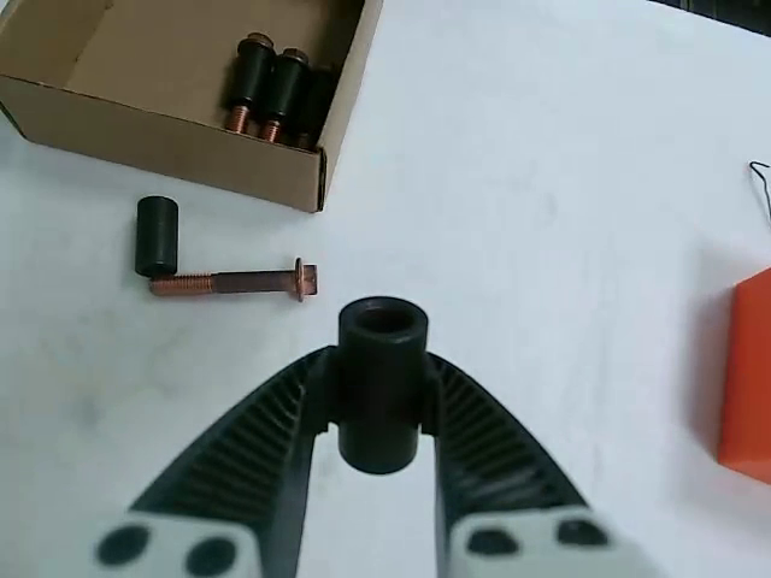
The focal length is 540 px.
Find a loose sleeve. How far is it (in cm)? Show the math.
Position in the image: (158, 236)
Opposite edges: (156, 196), (156, 278)
Size in the image = 278 - 196 = 82 px
Real size ≈ 3.7 cm
Depth = focal length * real size / size in the image = 540 * 3.7 / 82 = 24.4 cm
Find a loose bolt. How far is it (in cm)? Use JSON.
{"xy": [235, 283], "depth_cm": 24.3}
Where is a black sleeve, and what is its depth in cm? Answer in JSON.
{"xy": [382, 363], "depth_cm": 12.3}
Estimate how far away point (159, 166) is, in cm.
26.2
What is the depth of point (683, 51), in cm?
35.2
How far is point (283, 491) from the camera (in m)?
0.09
